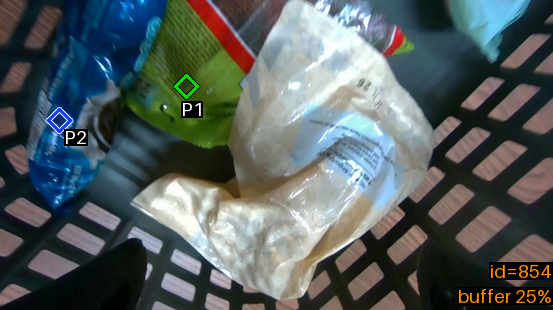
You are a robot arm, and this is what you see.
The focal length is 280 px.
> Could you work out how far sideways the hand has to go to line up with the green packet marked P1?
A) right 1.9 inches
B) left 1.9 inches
B
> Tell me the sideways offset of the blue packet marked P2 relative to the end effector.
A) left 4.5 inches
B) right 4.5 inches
A
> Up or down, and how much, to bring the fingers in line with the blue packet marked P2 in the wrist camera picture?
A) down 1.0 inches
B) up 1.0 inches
B
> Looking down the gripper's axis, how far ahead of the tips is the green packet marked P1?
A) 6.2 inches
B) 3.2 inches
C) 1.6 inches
B
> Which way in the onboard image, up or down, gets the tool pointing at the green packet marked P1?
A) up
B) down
A
